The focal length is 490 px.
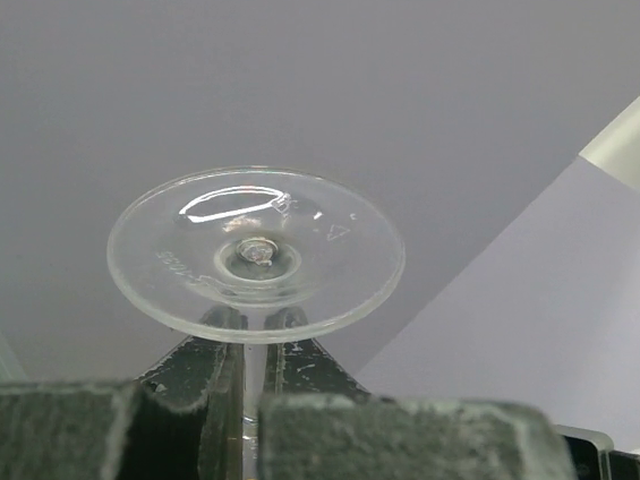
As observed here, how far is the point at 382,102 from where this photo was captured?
661mm

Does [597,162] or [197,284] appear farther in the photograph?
[597,162]

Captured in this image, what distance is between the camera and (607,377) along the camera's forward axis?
0.758 m

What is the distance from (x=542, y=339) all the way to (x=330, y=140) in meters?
0.493

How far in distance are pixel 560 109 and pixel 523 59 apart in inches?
5.50

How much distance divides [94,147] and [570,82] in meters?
0.695

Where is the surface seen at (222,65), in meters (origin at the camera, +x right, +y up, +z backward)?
(-0.112, 0.200, -0.550)

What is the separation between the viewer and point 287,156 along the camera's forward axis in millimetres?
657

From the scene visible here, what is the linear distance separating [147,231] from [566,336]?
33.14 inches

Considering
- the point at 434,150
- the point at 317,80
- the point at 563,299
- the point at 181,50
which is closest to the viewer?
the point at 181,50

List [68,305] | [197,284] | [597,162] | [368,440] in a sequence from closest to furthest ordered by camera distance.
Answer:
[368,440] < [197,284] < [68,305] < [597,162]

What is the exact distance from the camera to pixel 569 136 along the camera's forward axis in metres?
0.850

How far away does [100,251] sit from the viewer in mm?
636

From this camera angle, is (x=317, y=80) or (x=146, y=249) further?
(x=317, y=80)

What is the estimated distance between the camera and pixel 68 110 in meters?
0.513

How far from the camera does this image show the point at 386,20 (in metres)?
0.593

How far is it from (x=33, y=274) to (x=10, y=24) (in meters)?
0.316

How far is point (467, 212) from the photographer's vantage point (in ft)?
2.860

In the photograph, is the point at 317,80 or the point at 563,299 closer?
the point at 317,80

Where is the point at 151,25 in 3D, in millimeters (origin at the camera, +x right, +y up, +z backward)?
(-176, 223, -495)

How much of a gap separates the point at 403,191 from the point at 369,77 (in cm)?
21.1

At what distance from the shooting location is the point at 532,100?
0.765 m

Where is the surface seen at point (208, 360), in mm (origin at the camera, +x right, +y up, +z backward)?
(-20, -22, -87)
